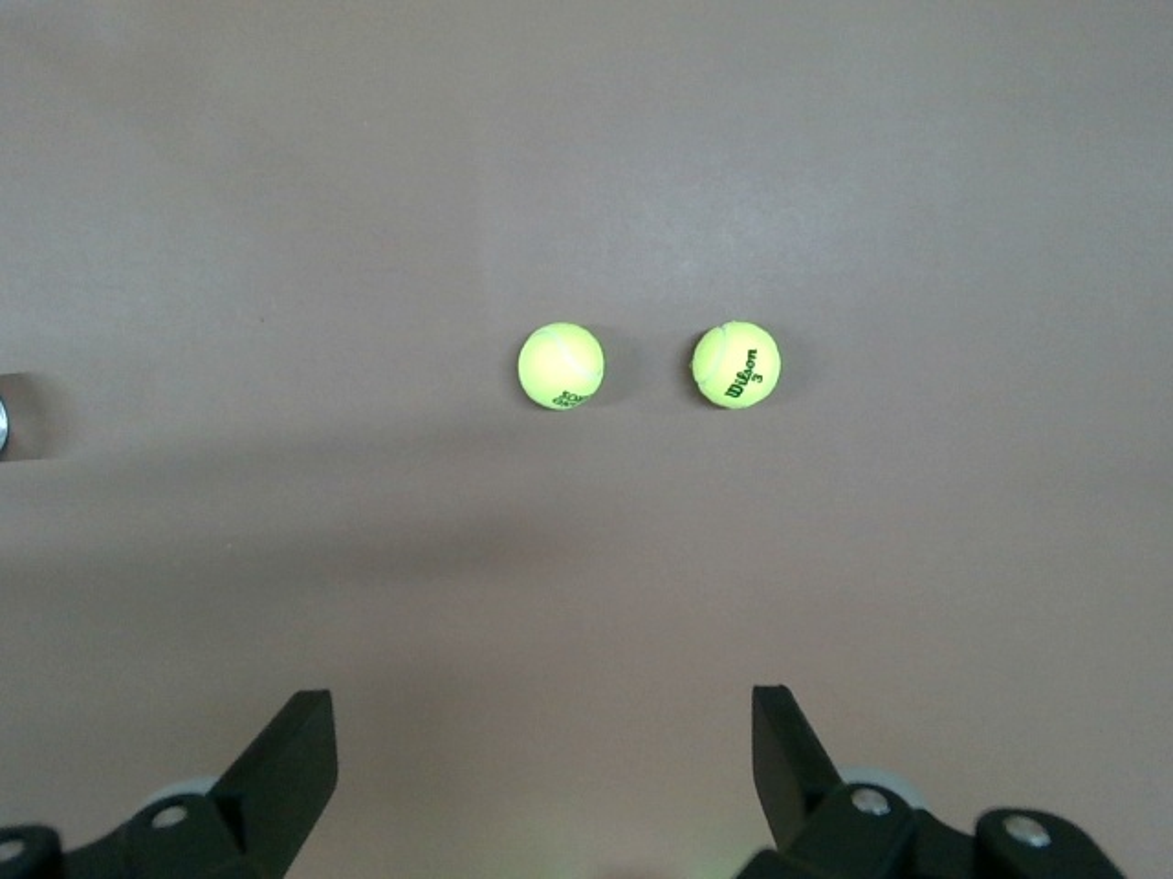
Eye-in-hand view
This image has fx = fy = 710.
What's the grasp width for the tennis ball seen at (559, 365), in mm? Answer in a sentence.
From the image, the width of the tennis ball seen at (559, 365) is estimated at 65 millimetres.
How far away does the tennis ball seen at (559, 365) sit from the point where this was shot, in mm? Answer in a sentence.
The tennis ball seen at (559, 365) sits 534 millimetres from the camera.
